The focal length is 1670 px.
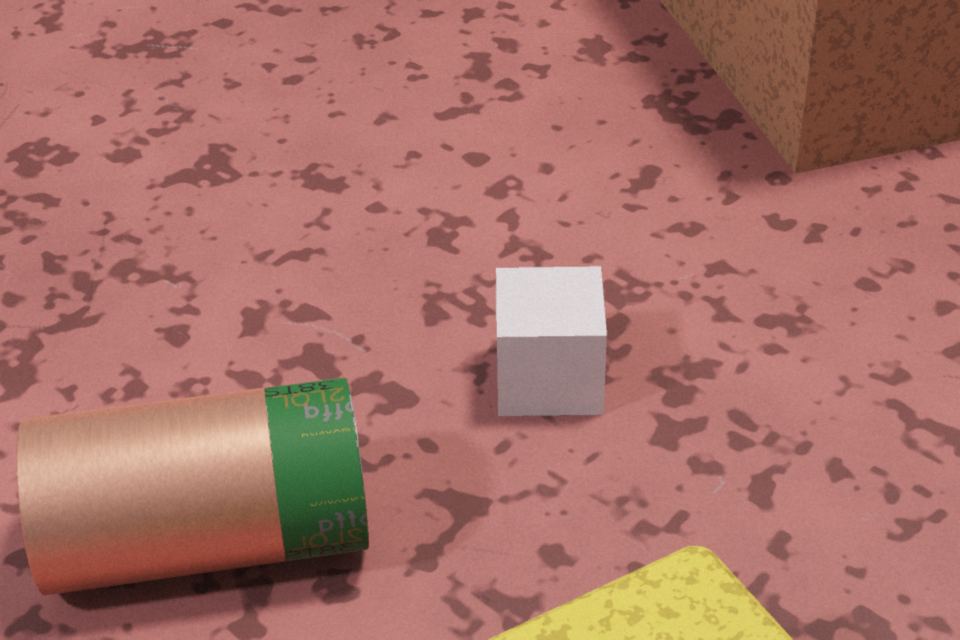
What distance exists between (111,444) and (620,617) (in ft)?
0.323

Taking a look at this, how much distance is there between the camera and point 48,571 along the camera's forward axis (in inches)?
11.78

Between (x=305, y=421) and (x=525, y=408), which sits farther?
(x=525, y=408)

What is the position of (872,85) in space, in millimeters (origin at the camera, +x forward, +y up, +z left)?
(404, 57, -95)

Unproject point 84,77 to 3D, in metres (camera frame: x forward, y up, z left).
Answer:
(0.455, 0.066, 0.108)

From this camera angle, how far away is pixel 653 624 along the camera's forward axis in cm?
26.4

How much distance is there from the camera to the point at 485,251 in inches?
15.50

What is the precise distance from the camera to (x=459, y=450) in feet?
1.127

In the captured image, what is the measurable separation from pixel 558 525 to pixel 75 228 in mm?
150

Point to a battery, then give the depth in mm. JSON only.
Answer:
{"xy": [190, 486], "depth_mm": 298}

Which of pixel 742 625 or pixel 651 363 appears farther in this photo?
pixel 651 363

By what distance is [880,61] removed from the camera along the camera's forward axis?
1.314 ft

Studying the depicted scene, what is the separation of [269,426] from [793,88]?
0.562 ft

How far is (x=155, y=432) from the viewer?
30.2 cm

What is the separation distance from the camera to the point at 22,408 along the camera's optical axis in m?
0.356

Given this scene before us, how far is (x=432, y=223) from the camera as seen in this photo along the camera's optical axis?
15.84 inches

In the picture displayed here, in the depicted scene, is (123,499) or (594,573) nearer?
(123,499)

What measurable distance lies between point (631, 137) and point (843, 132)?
0.053m
